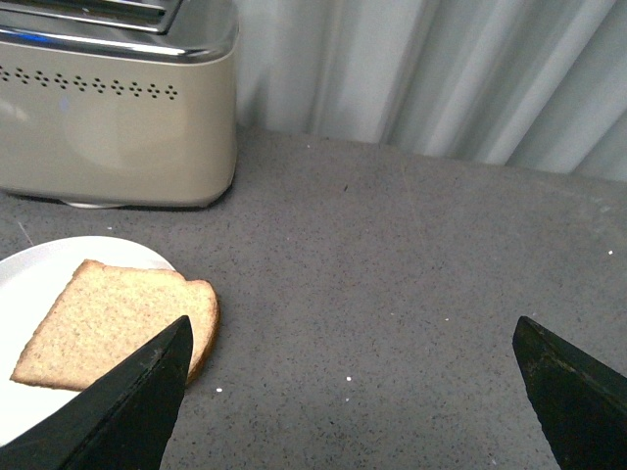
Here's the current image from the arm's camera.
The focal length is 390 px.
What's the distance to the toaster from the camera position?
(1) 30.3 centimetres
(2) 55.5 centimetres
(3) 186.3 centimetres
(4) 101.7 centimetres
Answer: 1
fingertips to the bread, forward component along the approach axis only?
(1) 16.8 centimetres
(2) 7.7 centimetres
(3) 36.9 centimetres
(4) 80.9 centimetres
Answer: 1
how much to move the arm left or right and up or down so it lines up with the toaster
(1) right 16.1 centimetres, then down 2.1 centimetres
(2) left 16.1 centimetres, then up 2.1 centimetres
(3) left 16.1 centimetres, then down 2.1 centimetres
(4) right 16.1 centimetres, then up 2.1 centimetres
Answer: 2
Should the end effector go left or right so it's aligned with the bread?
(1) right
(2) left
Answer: 2
